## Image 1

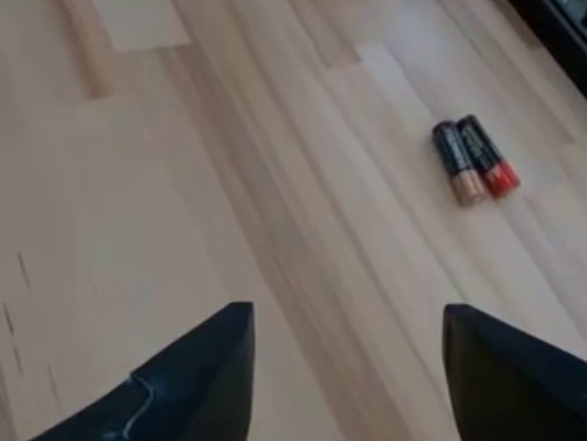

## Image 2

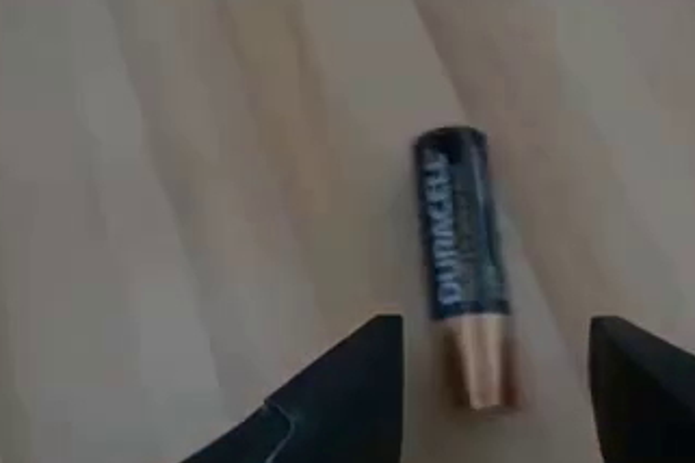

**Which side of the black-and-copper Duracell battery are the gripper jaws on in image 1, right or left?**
left

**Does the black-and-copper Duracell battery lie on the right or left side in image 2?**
right

